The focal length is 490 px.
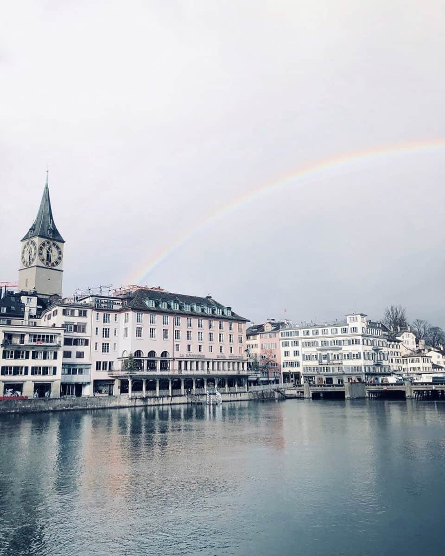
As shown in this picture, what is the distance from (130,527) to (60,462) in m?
19.0

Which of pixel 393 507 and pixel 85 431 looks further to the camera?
pixel 85 431

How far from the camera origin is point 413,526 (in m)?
27.0

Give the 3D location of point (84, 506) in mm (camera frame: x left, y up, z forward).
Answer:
(8655, -14328, 30969)

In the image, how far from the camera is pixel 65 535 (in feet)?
85.1

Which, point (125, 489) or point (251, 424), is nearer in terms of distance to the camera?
point (125, 489)

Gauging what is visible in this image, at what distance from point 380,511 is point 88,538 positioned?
55.2 ft

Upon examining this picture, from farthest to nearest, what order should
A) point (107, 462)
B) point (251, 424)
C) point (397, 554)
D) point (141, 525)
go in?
1. point (251, 424)
2. point (107, 462)
3. point (141, 525)
4. point (397, 554)

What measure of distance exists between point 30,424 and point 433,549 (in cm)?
5981

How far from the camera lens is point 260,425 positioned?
70375 millimetres

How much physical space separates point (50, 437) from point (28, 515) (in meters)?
30.9

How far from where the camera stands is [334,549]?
79.2 feet

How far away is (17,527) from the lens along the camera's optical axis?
88.9ft

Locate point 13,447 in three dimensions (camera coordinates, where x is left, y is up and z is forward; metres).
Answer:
(21.28, -17.31, 50.28)

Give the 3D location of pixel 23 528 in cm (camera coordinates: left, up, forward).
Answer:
(1084, -1367, 2692)

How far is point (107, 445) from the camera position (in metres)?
51.9

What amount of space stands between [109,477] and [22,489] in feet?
20.5

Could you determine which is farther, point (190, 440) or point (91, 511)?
point (190, 440)

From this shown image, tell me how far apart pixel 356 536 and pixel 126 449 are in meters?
29.8

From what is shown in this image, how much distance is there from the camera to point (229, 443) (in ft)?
178

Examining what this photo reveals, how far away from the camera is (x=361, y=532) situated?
26141 millimetres

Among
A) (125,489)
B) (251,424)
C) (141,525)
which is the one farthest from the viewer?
(251,424)

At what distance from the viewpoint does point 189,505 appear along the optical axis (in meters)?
31.0
